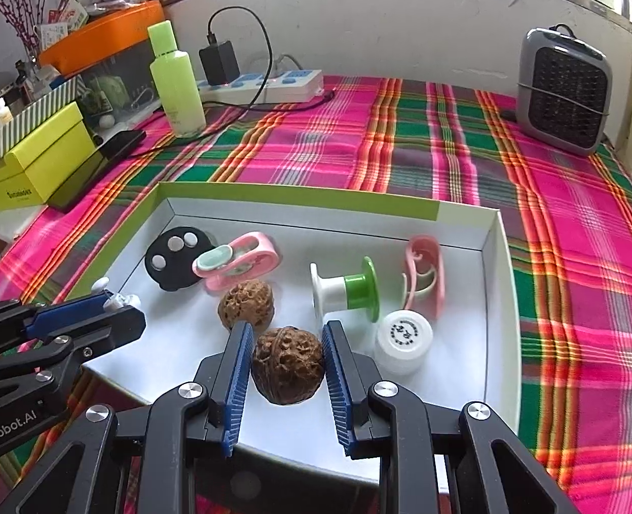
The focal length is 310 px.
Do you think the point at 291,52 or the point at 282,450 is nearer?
the point at 282,450

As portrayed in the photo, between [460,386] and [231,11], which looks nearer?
[460,386]

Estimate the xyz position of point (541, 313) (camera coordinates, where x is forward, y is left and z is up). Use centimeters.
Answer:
(15.0, -13.7, -3.4)

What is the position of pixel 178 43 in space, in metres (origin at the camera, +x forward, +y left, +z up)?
(0.504, 0.280, 0.458)

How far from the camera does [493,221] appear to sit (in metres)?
0.162

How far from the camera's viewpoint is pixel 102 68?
384 millimetres

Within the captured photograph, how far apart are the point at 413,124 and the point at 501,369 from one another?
0.270m

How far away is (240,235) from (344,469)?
163mm

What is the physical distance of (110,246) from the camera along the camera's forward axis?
0.177 metres

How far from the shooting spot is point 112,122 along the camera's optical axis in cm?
46.2

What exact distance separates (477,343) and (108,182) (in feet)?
1.269

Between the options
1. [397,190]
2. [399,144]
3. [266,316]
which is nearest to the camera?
[266,316]

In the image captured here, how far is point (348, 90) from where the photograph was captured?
391 mm

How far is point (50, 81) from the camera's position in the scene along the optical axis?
366 mm

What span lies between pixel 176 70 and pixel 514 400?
40.7 cm

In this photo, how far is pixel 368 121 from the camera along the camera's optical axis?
0.316 metres

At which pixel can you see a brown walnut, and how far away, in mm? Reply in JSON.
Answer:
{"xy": [288, 365], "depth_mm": 102}

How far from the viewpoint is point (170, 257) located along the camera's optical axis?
0.181 metres
